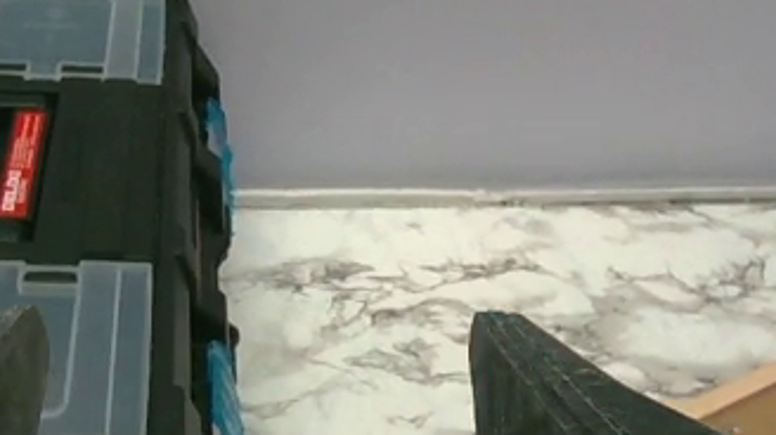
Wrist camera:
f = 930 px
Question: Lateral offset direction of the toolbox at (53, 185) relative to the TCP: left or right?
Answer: Left

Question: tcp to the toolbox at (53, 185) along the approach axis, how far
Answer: 24.4cm

